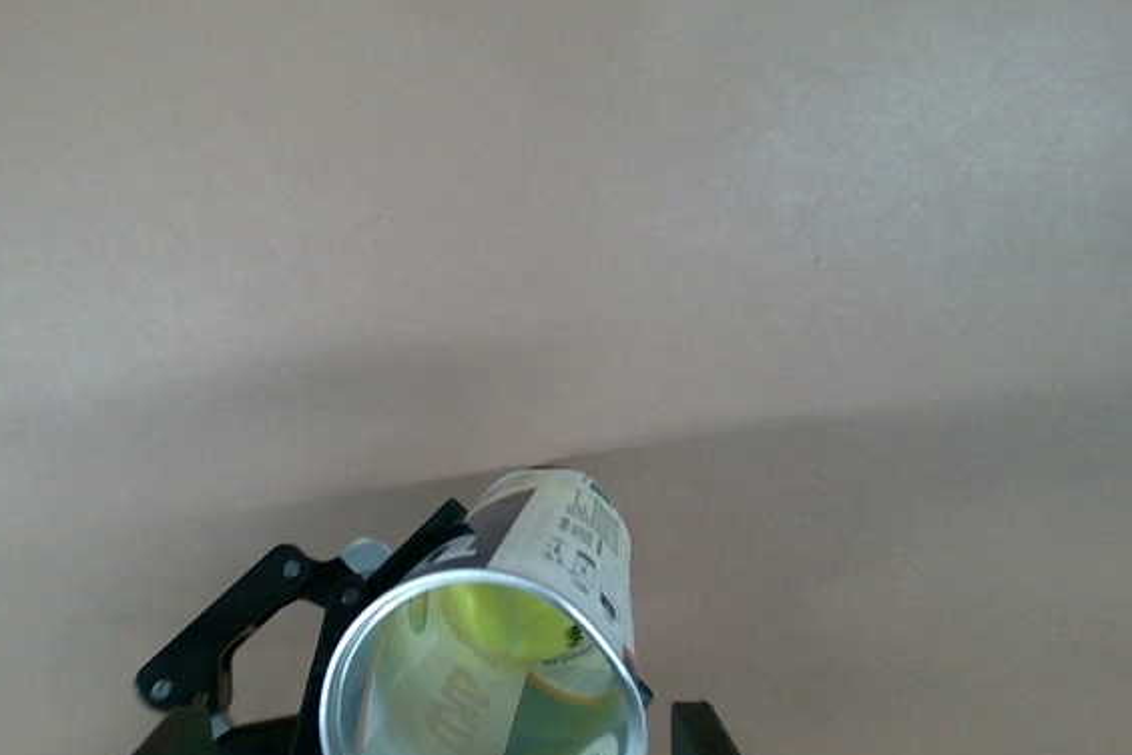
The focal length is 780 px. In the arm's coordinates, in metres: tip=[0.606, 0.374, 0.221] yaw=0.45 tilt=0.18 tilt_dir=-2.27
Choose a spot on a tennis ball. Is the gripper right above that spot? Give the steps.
Tennis ball: pixel (518, 623)
Spot straight below the gripper: (542, 475)
Offset right in the picture ≈ 0.005 m (measured parallel to the ground, though from here the point appears left of the landing spot)
Offset up in the picture ≈ -0.018 m
Picture right, in the arm's axes = (cos(yaw), sin(yaw)) = (cos(0.45), sin(0.45)) = (0.900, 0.435)
Picture up, in the arm's axes = (-sin(yaw), cos(yaw)) = (-0.435, 0.900)
Move = offset right · picture right + offset up · picture up = 0.005 · (0.900, 0.435) + (-0.018) · (-0.435, 0.900) = (0.012, -0.014) m
Target = tip + move = (0.606, 0.374) + (0.012, -0.014) = (0.618, 0.360) m
Length of the move = √(0.012² + (-0.014)²) = 0.018 m
Lined up (within 0.02 m)? 0.018 < 0.02, so yes
